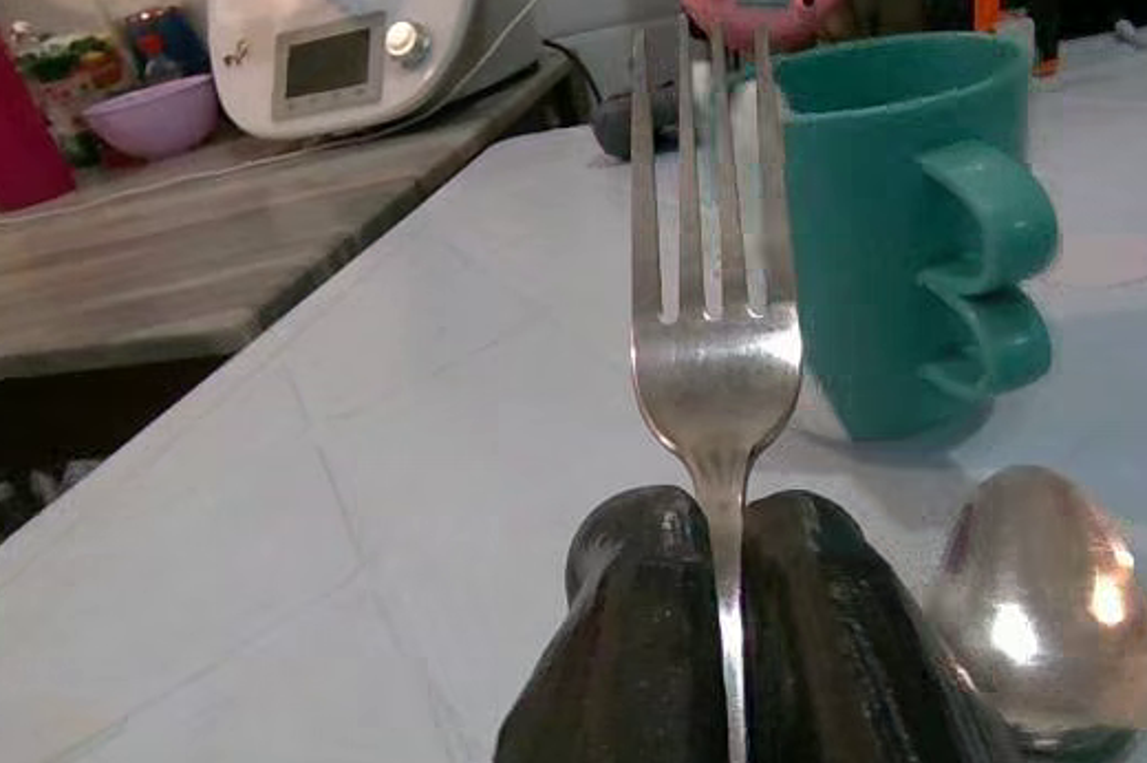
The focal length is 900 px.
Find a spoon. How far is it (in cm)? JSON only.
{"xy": [1040, 605], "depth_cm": 16.1}
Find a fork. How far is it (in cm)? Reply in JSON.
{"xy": [720, 380], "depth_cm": 11.7}
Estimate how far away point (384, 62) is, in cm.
78.7
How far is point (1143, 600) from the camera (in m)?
0.16
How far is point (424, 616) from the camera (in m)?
0.23
